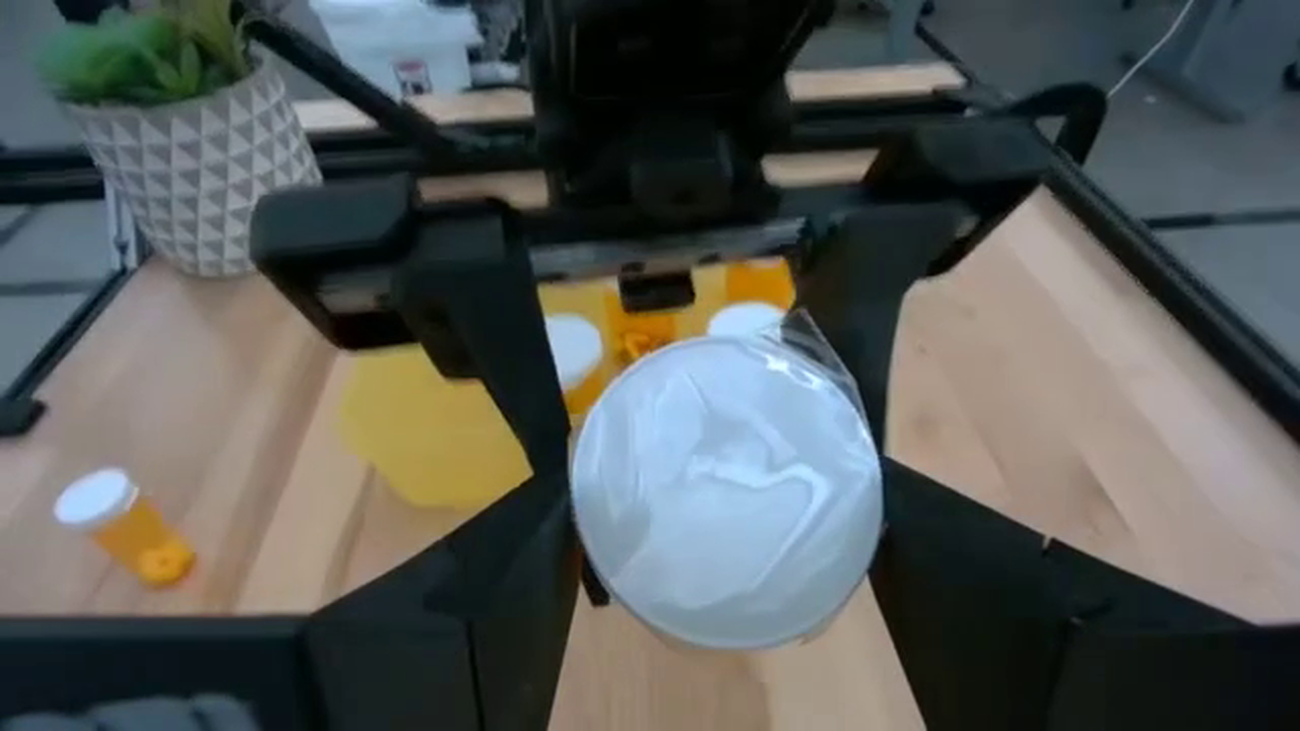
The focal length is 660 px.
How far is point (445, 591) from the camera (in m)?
0.06
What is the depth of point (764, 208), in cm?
16.2
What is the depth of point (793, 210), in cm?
16.6
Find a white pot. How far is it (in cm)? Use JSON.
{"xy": [191, 155], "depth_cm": 41.6}
